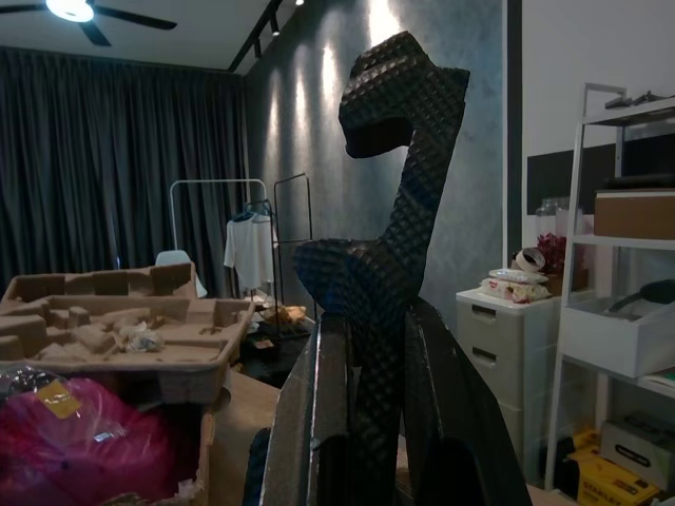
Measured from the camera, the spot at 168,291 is 770 mm away.
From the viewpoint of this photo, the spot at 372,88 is 114 mm away.
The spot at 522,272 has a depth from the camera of 1337 mm.
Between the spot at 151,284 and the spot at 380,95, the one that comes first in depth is the spot at 380,95.
